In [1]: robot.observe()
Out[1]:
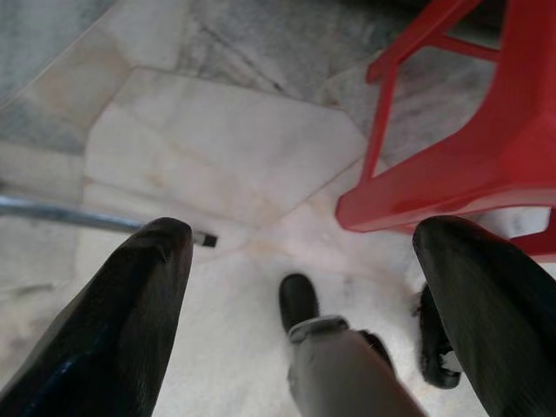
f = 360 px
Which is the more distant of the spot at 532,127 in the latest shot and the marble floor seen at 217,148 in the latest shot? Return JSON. {"answer": "marble floor seen at 217,148 in the latest shot"}
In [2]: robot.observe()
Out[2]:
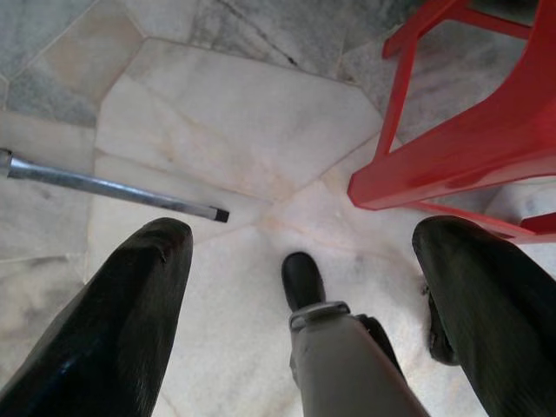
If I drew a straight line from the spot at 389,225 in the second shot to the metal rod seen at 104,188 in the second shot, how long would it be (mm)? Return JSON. {"answer_mm": 476}
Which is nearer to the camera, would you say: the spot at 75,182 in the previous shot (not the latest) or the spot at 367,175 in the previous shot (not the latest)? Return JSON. {"answer": "spot at 367,175 in the previous shot (not the latest)"}
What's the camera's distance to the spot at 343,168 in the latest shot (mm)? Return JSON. {"answer_mm": 655}
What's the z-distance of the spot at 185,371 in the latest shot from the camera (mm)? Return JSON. {"answer_mm": 634}
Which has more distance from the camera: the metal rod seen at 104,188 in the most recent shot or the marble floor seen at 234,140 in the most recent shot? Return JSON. {"answer": "marble floor"}
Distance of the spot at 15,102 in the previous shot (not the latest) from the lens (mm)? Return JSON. {"answer_mm": 649}
